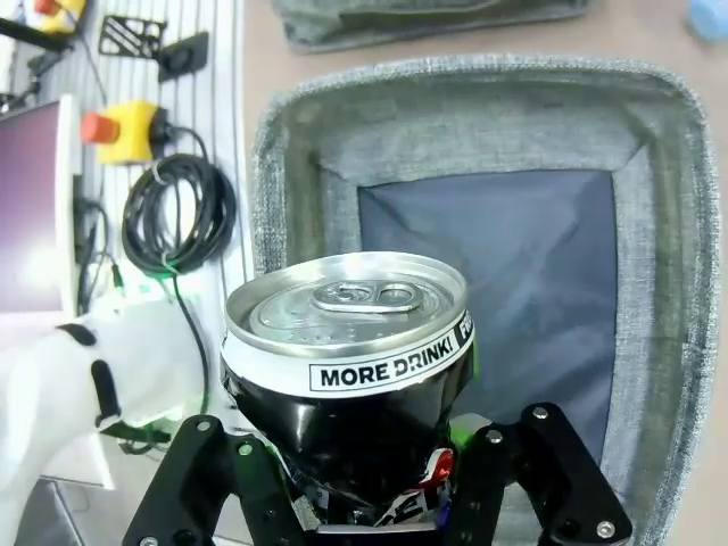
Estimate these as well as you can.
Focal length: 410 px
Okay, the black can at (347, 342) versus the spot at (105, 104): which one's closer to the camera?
black can at (347, 342)
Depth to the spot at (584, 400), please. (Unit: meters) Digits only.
0.232
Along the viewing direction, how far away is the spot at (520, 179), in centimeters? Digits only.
23.1
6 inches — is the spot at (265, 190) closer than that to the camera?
no
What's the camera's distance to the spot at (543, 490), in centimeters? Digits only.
9.7
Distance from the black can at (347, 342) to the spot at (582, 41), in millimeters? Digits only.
257
